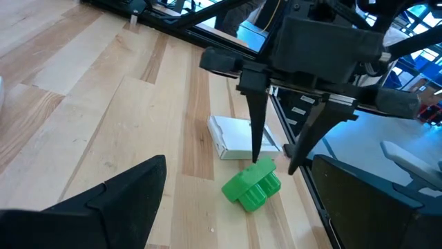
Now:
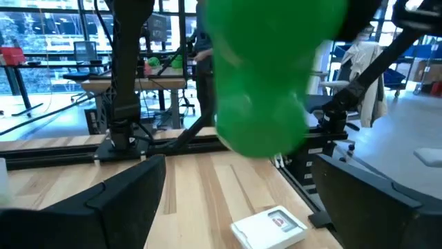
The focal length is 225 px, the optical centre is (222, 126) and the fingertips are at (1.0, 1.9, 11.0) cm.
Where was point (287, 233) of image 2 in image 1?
[263, 146]
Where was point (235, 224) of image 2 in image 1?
[215, 117]
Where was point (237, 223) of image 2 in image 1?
[218, 117]
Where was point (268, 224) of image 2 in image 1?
[247, 132]
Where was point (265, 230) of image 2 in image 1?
[242, 135]
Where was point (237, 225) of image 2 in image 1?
[217, 119]
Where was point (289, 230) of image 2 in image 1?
[265, 145]
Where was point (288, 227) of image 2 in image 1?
[265, 143]
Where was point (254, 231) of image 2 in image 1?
[231, 131]
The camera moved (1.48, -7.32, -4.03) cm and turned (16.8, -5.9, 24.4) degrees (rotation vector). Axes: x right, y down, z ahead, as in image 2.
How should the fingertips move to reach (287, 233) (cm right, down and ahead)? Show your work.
In image 1: (263, 146)
Lens distortion: small
With the camera's turn undone = (263, 146) rotated by (-16.8, 5.9, -24.4) degrees = (310, 189)
Parallax in y = 189 − 233 = -44 px
Pixels from centre = 189 − 126 = 63 px
Depth = (focal length × move down − pixels from centre × move ahead) ÷ parallax = (225 × (-7.32) − 63 × (-4.03)) ÷ (-44) = (-1647 − (-253.89)) ÷ (-44) = -1393.11 ÷ (-44) = 31.7 cm
Right of the camera ≈ 9.3 cm
Down from the camera ≈ 15.3 cm
From the fingertips = (right, down, depth) − fingertips = (9.3, 15.3, 31.7) − (1.0, 1.9, 11.0) = (8.3, 13.4, 20.7) cm
Is that point where the fingertips would close? no
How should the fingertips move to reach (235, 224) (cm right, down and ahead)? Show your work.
In image 1: (215, 117)
Lens distortion: small
With the camera's turn undone = (215, 117) rotated by (-16.8, 5.9, -24.4) degrees = (249, 181)
Parallax in y = 181 − 224 = -43 px
Pixels from centre = 181 − 126 = 55 px
Depth = (focal length × move down − pixels from centre × move ahead) ÷ parallax = (225 × (-7.32) − 55 × (-4.03)) ÷ (-43) = (-1647 − (-221.65)) ÷ (-43) = -1425.35 ÷ (-43) = 33.1 cm
Right of the camera = (x − centre x) × depth ÷ focal length = (235 − 222) × 33.1 ÷ 225 = 1.9 cm
Down from the camera = (y − centre y) × depth ÷ focal length = (224 − 126) × 33.1 ÷ 225 = 14.4 cm
From the fingertips = (right, down, depth) − fingertips = (1.9, 14.4, 33.1) − (1.0, 1.9, 11.0) = (0.9, 12.5, 22.1) cm
Is that point where the fingertips would close? no
